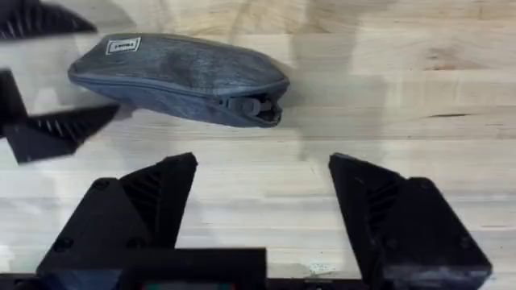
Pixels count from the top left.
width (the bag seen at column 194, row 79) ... 8.9 centimetres
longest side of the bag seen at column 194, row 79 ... 22.0 centimetres
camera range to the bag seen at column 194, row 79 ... 30.1 centimetres
